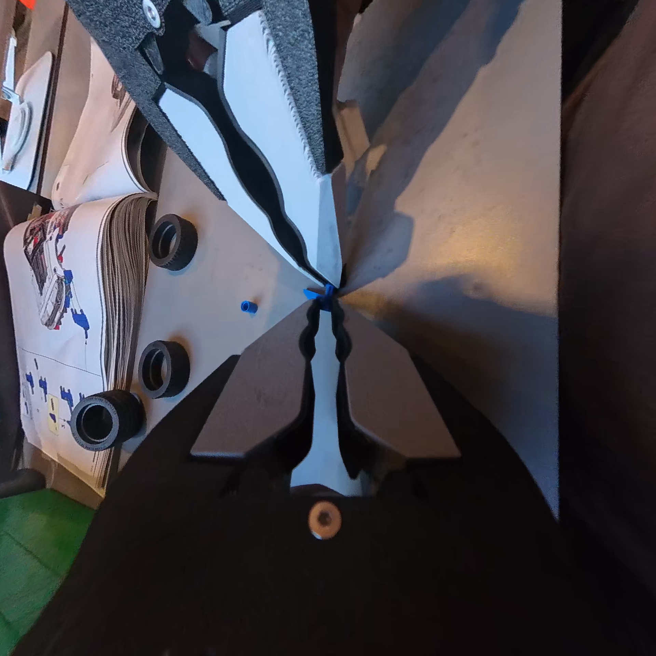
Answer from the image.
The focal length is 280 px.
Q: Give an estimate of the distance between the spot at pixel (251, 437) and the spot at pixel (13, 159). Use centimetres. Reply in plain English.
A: From the spot at pixel (251, 437) to the spot at pixel (13, 159) it is 69.3 centimetres.
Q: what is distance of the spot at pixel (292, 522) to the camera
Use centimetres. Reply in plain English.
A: The spot at pixel (292, 522) is at a depth of 4.9 centimetres.
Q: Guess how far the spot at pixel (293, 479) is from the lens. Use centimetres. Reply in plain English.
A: Along the camera's viewing axis, the spot at pixel (293, 479) is 15.6 centimetres out.
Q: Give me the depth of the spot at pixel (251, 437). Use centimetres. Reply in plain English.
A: The distance between the lens and the spot at pixel (251, 437) is 6.8 centimetres.
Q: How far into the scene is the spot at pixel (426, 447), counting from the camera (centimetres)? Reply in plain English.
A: The spot at pixel (426, 447) appears at a camera distance of 6.6 centimetres.
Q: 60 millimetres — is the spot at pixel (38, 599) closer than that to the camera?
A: no
